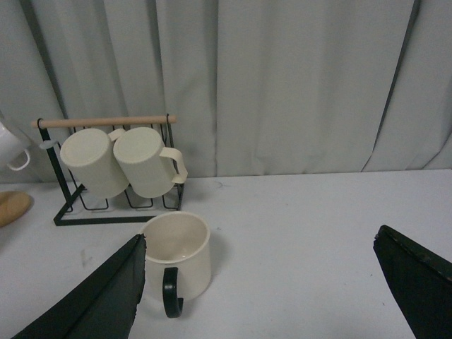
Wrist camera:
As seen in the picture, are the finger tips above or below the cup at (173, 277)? Above.
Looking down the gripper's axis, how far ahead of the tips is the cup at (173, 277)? 12.9 cm.
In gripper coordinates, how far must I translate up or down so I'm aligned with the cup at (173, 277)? Down 17.8 cm.
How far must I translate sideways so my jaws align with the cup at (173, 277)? Left 6.5 cm.
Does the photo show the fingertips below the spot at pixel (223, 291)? No.
